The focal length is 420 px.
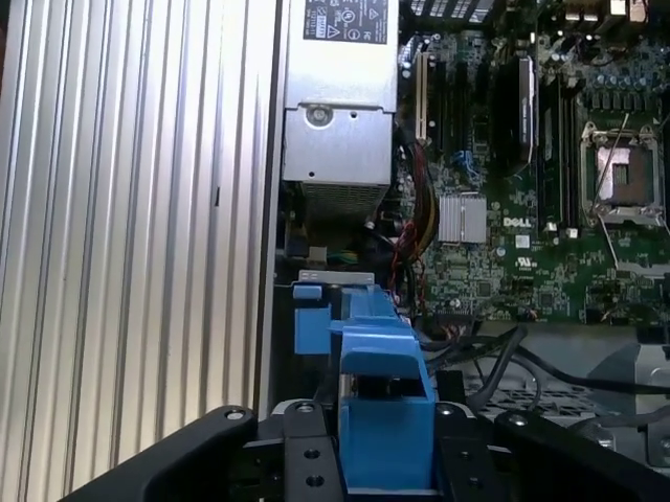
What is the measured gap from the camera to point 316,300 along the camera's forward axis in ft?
0.79

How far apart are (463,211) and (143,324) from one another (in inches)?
12.29

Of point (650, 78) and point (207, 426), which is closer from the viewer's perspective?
point (207, 426)

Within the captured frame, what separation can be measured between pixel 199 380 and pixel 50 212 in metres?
0.21

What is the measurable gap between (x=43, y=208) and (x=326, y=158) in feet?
1.01

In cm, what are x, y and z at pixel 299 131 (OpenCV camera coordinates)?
(-2.0, -7.2, 23.7)

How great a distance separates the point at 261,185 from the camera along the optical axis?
0.40 m

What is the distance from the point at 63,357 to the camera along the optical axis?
37.3 cm

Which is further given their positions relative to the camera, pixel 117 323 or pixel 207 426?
pixel 117 323

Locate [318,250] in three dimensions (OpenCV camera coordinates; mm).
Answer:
(-11, -4, 295)

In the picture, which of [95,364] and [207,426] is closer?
[207,426]

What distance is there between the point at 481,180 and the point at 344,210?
157mm

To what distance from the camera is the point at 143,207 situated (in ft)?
1.28

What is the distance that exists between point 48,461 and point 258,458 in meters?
0.38

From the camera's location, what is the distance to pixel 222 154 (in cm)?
40.1

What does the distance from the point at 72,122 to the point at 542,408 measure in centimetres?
48.7

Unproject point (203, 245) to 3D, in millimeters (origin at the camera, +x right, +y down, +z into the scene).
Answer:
(-124, -11, 392)

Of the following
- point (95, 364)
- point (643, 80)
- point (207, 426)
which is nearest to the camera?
point (207, 426)

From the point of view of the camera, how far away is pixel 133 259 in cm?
38.6

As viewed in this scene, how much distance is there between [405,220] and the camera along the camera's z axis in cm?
37.9

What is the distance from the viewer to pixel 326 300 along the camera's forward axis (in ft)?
0.80

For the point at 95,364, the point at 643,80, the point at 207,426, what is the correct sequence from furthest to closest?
the point at 643,80, the point at 95,364, the point at 207,426

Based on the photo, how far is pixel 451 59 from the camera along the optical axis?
1.299 ft
